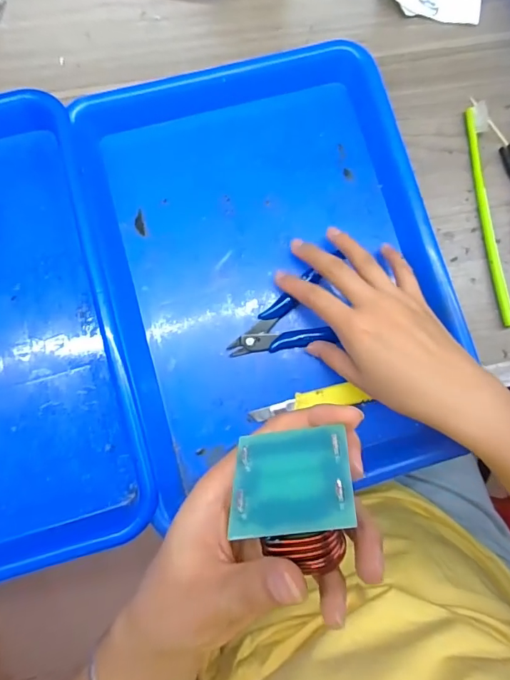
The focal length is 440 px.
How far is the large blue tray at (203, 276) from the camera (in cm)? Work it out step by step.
Endpoints: (271, 56), (364, 487)
True size ≈ 33.3 cm
Size in the image = √((364 - 271)² + (487 - 56)²) = 441 px
Distance = focal length × true size / size in the image = 440 × 33.3 / 441 = 33.2 cm
